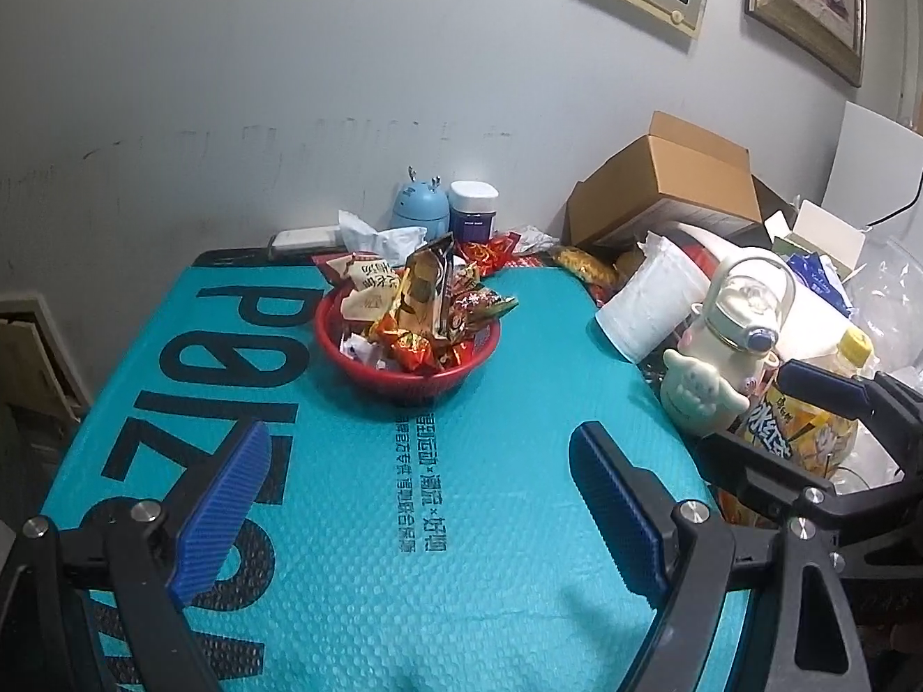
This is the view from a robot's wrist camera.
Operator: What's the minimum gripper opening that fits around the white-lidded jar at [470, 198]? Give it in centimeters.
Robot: 6.6 centimeters
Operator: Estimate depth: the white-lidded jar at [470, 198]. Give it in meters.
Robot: 0.600 meters
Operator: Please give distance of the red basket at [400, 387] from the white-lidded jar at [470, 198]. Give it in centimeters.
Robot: 34.3 centimeters
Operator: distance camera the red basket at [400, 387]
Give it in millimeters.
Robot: 358 millimeters
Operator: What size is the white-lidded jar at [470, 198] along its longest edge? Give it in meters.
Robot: 0.096 meters
